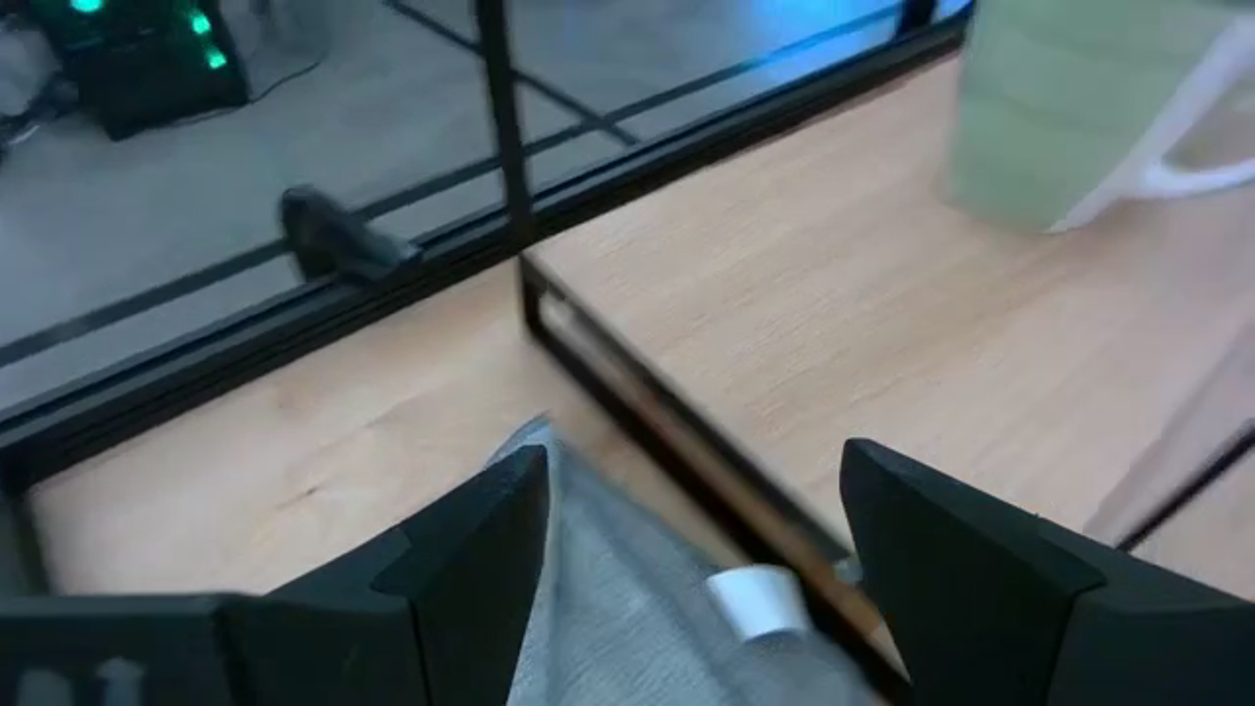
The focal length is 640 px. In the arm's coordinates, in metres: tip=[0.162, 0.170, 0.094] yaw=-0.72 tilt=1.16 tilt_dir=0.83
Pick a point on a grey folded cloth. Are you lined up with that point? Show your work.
Grey folded cloth: at (628, 608)
Where the gripper would land if lowered vertically: (661, 663)
Error right in the picture ≈ -0.009 m
Error up in the picture ≈ 0.013 m
Picture right, in the arm's axes = (cos(yaw), sin(yaw)) = (cos(-0.72), sin(-0.72)) = (0.752, -0.659)
Picture up, in the arm's axes = (-sin(yaw), cos(yaw)) = (0.659, 0.752)
Move = error right × picture right + error up × picture up = -0.009 × (0.752, -0.659) + 0.013 × (0.659, 0.752) = (0.002, 0.016) m
New position = tip + move = (0.162, 0.170) + (0.002, 0.016) = (0.164, 0.186) m
Length of the move = √(0.002² + 0.016²) = 0.016 m
Lined up (within 0.02 m)? 0.016 < 0.02, so yes
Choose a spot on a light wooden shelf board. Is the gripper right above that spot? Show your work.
Light wooden shelf board: at (844, 295)
Where the gripper would land if lowered vertically: (661, 663)
Error right in the picture ≈ 0.067 m
Error up in the picture ≈ 0.116 m
Picture right, in the arm's axes = (cos(yaw), sin(yaw)) = (cos(-0.72), sin(-0.72)) = (0.752, -0.659)
Picture up, in the arm's axes = (-sin(yaw), cos(yaw)) = (0.659, 0.752)
Move = error right × picture right + error up × picture up = 0.067 × (0.752, -0.659) + 0.116 × (0.659, 0.752) = (0.127, 0.043) m
New position = tip + move = (0.162, 0.170) + (0.127, 0.043) = (0.289, 0.213) m
Length of the move = √(0.127² + 0.043²) = 0.134 m
Lined up (within 0.02 m)? 0.134 ≥ 0.02, so no
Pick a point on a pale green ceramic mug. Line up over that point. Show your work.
Pale green ceramic mug: at (1069, 99)
Where the gripper would land if lowered vertically: (661, 663)
Error right in the picture ≈ 0.137 m
Error up in the picture ≈ 0.150 m
Picture right, in the arm's axes = (cos(yaw), sin(yaw)) = (cos(-0.72), sin(-0.72)) = (0.752, -0.659)
Picture up, in the arm's axes = (-sin(yaw), cos(yaw)) = (0.659, 0.752)
Move = error right × picture right + error up × picture up = 0.137 × (0.752, -0.659) + 0.150 × (0.659, 0.752) = (0.202, 0.023) m
New position = tip + move = (0.162, 0.170) + (0.202, 0.023) = (0.364, 0.193) m
Length of the move = √(0.202² + 0.023²) = 0.203 m
Already lined up (within 0.02 m)? 0.203 ≥ 0.02, so no
